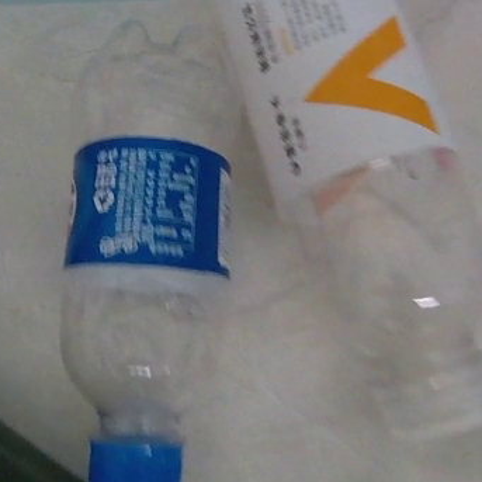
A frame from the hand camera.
If the arm is centered on the blue-labelled bottle at (146,224) and needs to be centered on the white-labelled bottle at (335,61), does it move left or right in the camera view?
A: right
B: left
=> A
Which of the blue-labelled bottle at (146,224) or the white-labelled bottle at (335,61) could be slid right, as the camera sees it, without getting any closer to the other?
A: the white-labelled bottle
B: the blue-labelled bottle
=> A
If the image is read out row by row starting from the top, is the blue-labelled bottle at (146,224) reached before the white-labelled bottle at (335,61)?
A: no
B: yes
=> A
Using top-left origin pixel coordinates, which of the white-labelled bottle at (335,61) or the blue-labelled bottle at (146,224) has the maximum vertical coordinate?
A: the white-labelled bottle
B: the blue-labelled bottle
=> B
